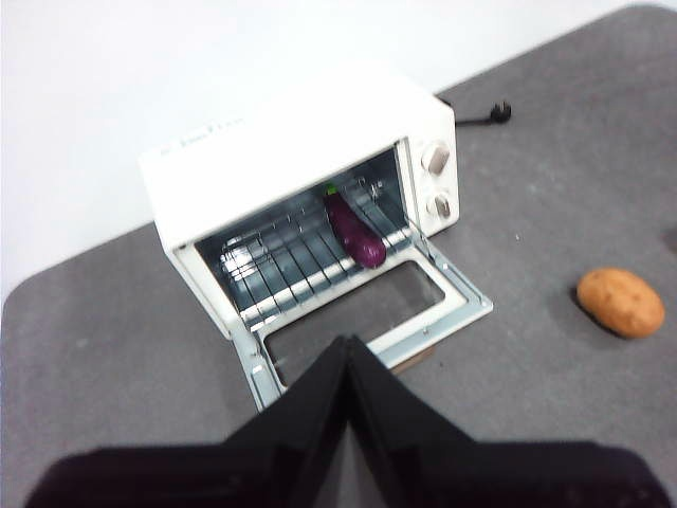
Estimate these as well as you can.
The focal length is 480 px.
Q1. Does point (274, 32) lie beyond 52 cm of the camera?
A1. yes

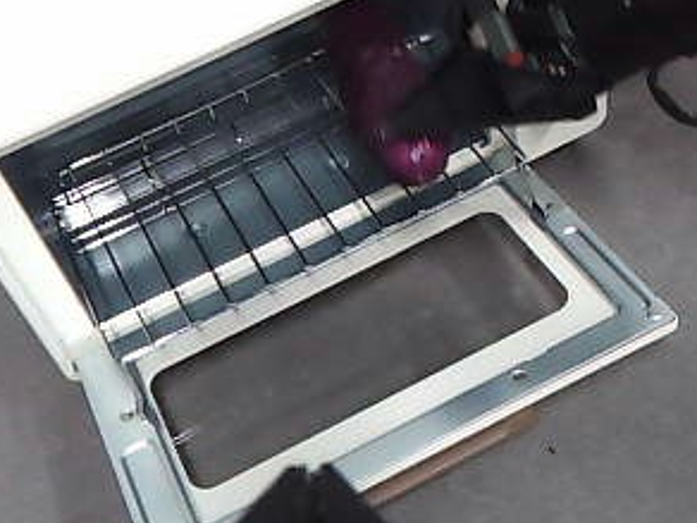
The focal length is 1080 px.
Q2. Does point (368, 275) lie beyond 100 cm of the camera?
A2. no

